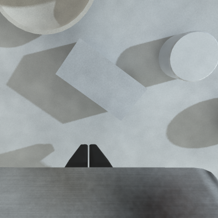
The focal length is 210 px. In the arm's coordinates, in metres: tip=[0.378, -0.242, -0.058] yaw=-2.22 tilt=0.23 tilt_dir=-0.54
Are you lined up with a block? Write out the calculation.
Block: at (100, 80)
Where the gripper would land: (89, 135)
Error right in the image ~ 0.009 m
Error up in the image ~ 0.057 m
Image right, in the arm's axes = (cos(yaw), sin(yaw)) = (cos(-2.22), sin(-2.22)) = (-0.605, -0.797)
Image up, in the arm's axes = (-sin(yaw), cos(yaw)) = (0.797, -0.605)
Move = error right * image right + error up * image up = 0.009 * (-0.605, -0.797) + 0.057 * (0.797, -0.605) = (0.040, -0.042) m
Goal = tip + move = (0.378, -0.242) + (0.040, -0.042) = (0.418, -0.284) m
Length of the move = sqrt(0.040**2 + (-0.042)**2) = 0.058 m
Lined up (within 0.02 m)? 0.058 >= 0.02, so no
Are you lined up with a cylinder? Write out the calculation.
Cylinder: at (189, 56)
Where the gripper would land: (89, 135)
Error right in the image ~ 0.075 m
Error up in the image ~ 0.073 m
Image right, in the arm's axes = (cos(yaw), sin(yaw)) = (cos(-2.22), sin(-2.22)) = (-0.605, -0.797)
Image up, in the arm's axes = (-sin(yaw), cos(yaw)) = (0.797, -0.605)
Move = error right * image right + error up * image up = 0.075 * (-0.605, -0.797) + 0.073 * (0.797, -0.605) = (0.013, -0.104) m
Goal = tip + move = (0.378, -0.242) + (0.013, -0.104) = (0.391, -0.346) m
Length of the move = sqrt(0.013**2 + (-0.104)**2) = 0.105 m
Lined up (within 0.02 m)? 0.105 >= 0.02, so no
